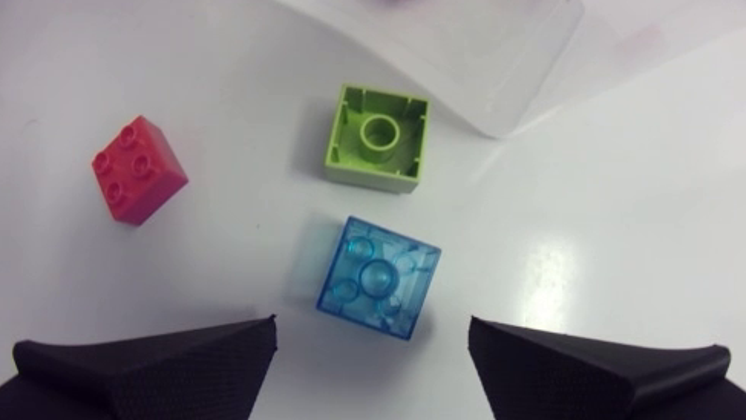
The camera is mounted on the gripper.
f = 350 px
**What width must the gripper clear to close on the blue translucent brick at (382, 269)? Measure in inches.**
Close to 1.2 inches.

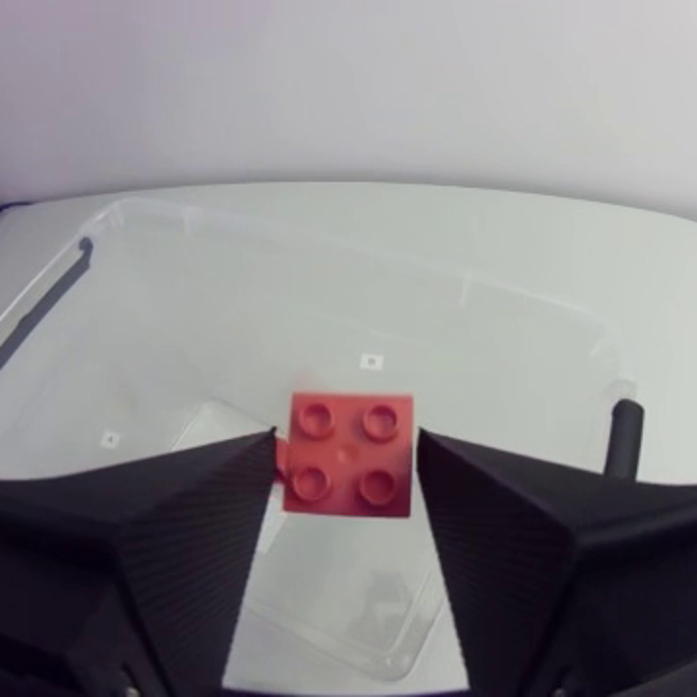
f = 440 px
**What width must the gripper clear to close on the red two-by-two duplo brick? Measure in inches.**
Close to 1.4 inches.

